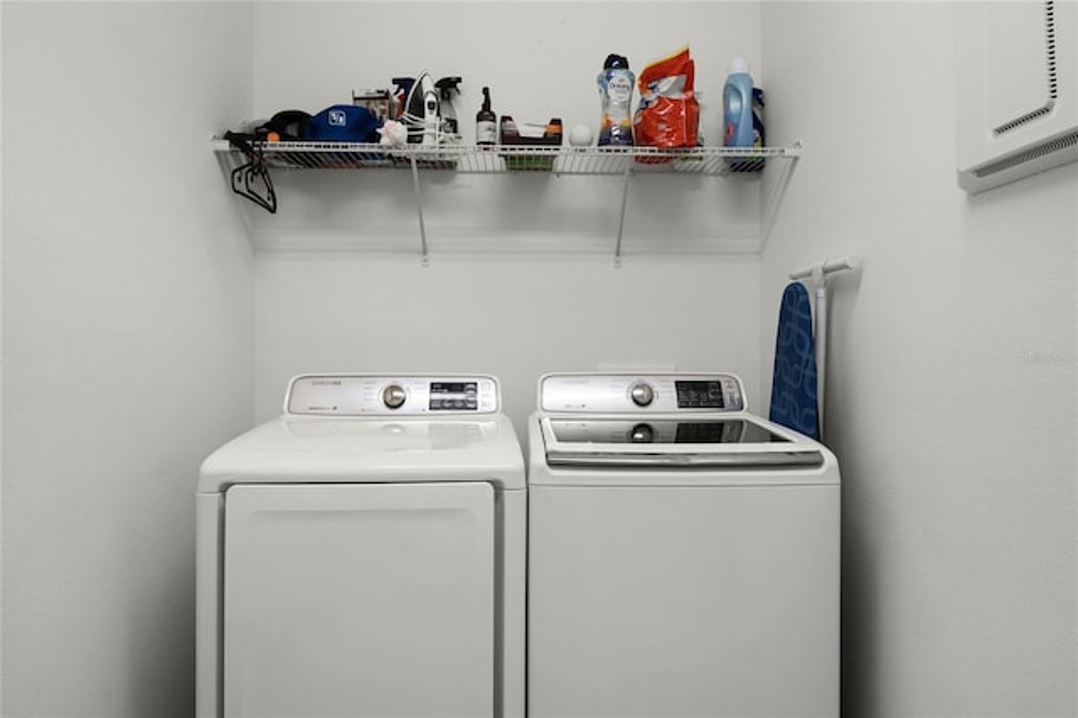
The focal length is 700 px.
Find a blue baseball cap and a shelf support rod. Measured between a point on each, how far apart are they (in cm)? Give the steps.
Blue baseball cap: pixel (342, 125), depth ≈ 190.4 cm
Shelf support rod: pixel (420, 209), depth ≈ 206.4 cm
Offset across the image ≈ 27.0 cm
Depth offset = 206.4 − 190.4 = 16.0 cm
Straight-line distance = √(offset across the image² + depth offset²) = √(27.0² + 16.0²) = 31.4 cm
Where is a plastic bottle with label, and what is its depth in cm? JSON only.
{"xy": [617, 101], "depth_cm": 194.4}
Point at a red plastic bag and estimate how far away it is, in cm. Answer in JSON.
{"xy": [667, 103], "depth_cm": 186.9}
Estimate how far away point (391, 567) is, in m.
1.360
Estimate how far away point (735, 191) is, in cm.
220.2
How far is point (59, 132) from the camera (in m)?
1.318
